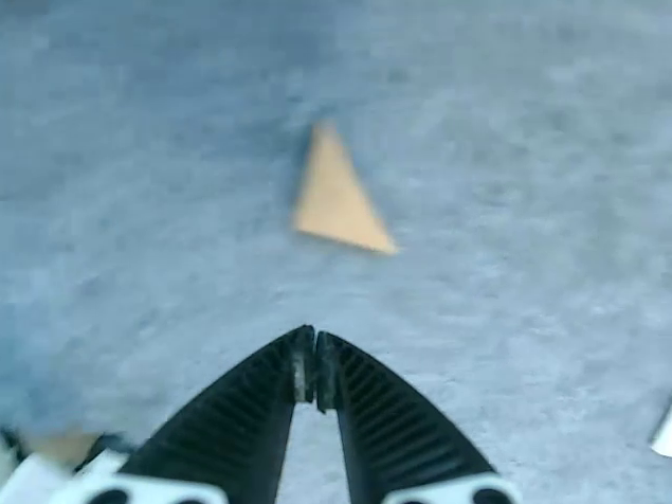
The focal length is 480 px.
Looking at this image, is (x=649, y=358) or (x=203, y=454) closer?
(x=203, y=454)

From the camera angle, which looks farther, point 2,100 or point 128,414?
point 128,414

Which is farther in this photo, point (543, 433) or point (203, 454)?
point (543, 433)

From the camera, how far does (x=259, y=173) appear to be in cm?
15.6

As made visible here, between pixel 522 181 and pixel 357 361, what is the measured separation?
8.4 cm

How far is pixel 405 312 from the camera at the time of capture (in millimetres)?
174

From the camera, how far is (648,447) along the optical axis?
19.4 centimetres

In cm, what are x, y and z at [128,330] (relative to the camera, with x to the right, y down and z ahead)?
(-7.8, 3.0, 18.1)

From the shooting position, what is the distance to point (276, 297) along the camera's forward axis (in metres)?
0.17

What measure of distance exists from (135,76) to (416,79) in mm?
84

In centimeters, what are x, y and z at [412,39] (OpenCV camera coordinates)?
(2.2, -6.1, 13.8)

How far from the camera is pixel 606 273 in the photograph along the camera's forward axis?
16.4cm

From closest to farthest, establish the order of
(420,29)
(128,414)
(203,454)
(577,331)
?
(203,454) < (420,29) < (577,331) < (128,414)

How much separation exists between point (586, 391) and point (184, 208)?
0.541 ft

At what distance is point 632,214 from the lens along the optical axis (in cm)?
15.5

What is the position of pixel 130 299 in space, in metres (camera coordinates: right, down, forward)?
(-0.075, 0.017, 0.176)

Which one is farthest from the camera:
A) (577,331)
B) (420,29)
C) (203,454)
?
(577,331)

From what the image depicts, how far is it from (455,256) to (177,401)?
12.4 cm

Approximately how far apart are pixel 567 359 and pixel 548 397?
18mm

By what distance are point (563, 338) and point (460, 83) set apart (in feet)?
0.33

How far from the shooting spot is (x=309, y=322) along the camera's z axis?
17.7 centimetres

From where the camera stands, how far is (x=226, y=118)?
15.0 centimetres

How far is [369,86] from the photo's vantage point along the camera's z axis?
5.64 inches
